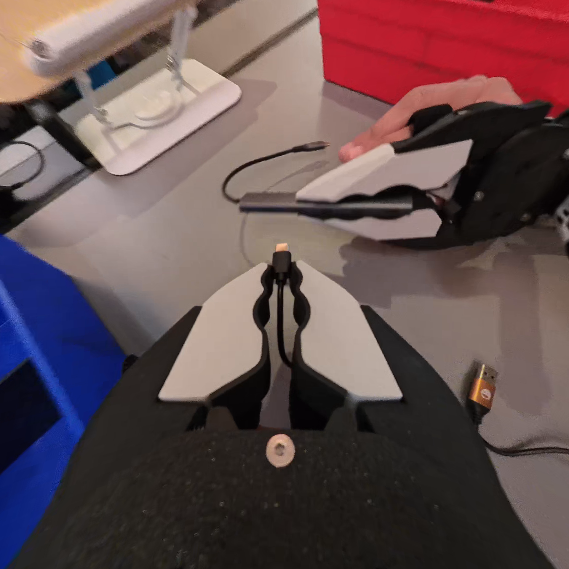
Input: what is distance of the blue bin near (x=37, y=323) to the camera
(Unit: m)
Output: It's 0.14 meters away.
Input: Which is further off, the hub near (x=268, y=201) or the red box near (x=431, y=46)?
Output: Looks like the red box.
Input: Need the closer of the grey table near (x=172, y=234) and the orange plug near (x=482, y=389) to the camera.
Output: Should be the orange plug.
